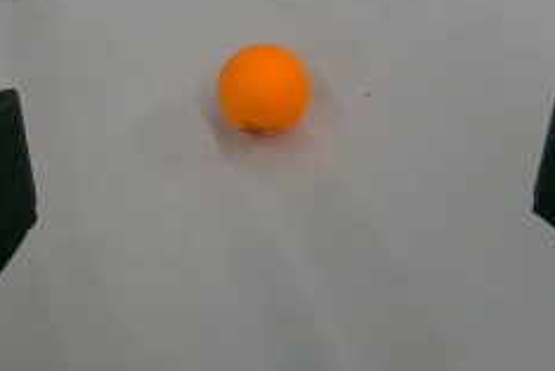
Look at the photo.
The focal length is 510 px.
(1) Can I get the width of the orange ball at 263,90 (m)?
Solution: 0.040 meters
(2) Along the viewing direction, how far away is the orange ball at 263,90 (m)?
Solution: 0.209 meters
